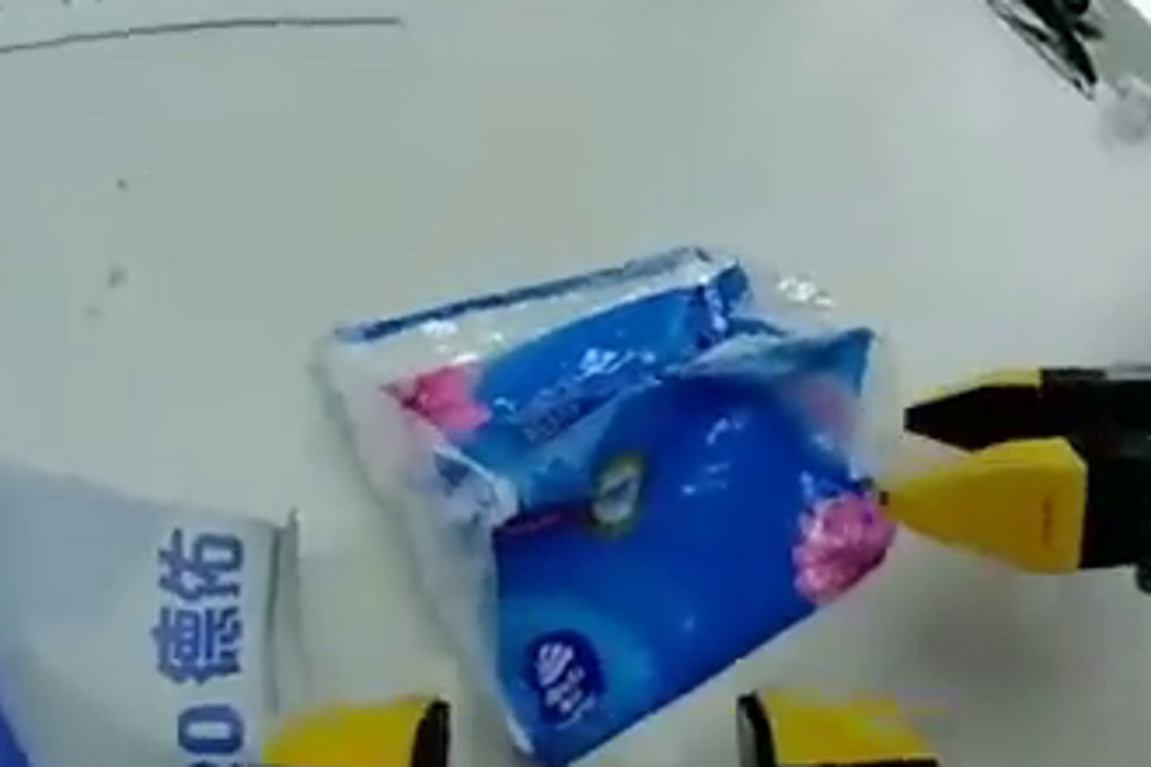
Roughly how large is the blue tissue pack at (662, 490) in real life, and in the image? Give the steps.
Real span ≈ 11.0 cm
Endpoints: (560, 280), (742, 653)
Span in pixels = √((742 - 560)² + (653 - 280)²) = 415 px
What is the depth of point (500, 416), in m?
0.176
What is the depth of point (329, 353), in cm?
16.3
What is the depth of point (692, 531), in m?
0.175
